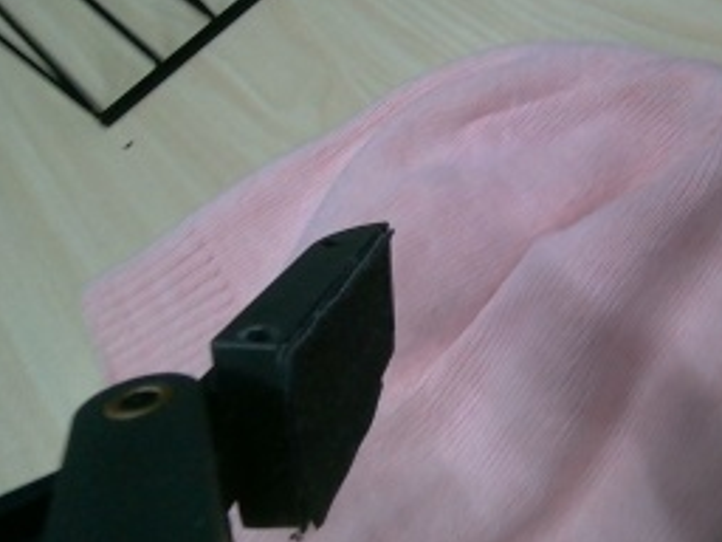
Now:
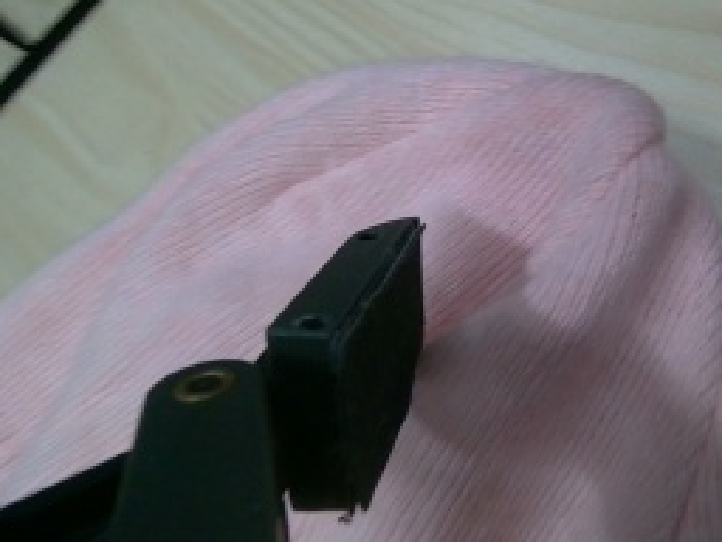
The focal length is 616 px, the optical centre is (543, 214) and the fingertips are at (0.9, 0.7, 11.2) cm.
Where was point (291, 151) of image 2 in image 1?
[488, 91]
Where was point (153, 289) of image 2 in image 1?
[381, 173]
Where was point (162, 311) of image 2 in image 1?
[390, 187]
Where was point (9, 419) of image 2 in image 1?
[227, 275]
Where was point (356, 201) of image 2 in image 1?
[530, 130]
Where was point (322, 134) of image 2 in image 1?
[512, 82]
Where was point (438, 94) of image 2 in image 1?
[596, 63]
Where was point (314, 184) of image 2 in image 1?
[499, 116]
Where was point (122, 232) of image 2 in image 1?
[331, 145]
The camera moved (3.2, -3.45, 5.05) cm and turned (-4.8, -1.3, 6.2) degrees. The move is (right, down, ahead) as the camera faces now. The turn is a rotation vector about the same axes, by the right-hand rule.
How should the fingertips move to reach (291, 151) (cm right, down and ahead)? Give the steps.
Match in image 1: (488, 91)
Lens distortion: small
With the camera's turn undone = (488, 91) rotated by (4.8, 1.3, -6.2) degrees = (485, 43)
Parallax in x = 485 − 291 = 194 px
Pixels from centre = 485 − 543 = -58 px
Depth = (focal length × move right − pixels from centre × move ahead) / parallax = (616 × 3.2 − (-58) × 5.05) / 194 = (1971.2 − (-292.9)) / 194 = 2264.1 / 194 = 11.7 cm
Right of the camera = (x − centre x) × depth / focal length = (291 − 543) × 11.7 / 616 = -4.8 cm
Down from the camera = (y − centre y) × depth / focal length = (151 − 214) × 11.7 / 616 = -1.2 cm
From the fingertips = (right, down, depth) − fingertips = (-4.8, -1.2, 11.7) − (0.9, 0.7, 11.2) = (-5.7, -1.9, 0.5) cm
Between the fingers? no
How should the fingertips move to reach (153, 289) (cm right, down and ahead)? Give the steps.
Match in image 1: (381, 173)
Lens distortion: small
With the camera's turn undone = (381, 173) rotated by (4.8, 1.3, -6.2) degrees = (388, 138)
Parallax in x = 388 − 153 = 235 px
Pixels from centre = 388 − 543 = -155 px
Depth = (focal length × move right − pixels from centre × move ahead) / parallax = (616 × 3.2 − (-155) × 5.05) / 235 = (1971.2 − (-782.75)) / 235 = 2753.95 / 235 = 11.7 cm
Right of the camera = (x − centre x) × depth / focal length = (153 − 543) × 11.7 / 616 = -7.4 cm
Down from the camera = (y − centre y) × depth / focal length = (289 − 214) × 11.7 / 616 = 1.4 cm
From the fingertips = (right, down, depth) − fingertips = (-7.4, 1.4, 11.7) − (0.9, 0.7, 11.2) = (-8.3, 0.7, 0.5) cm
Between the fingers? no
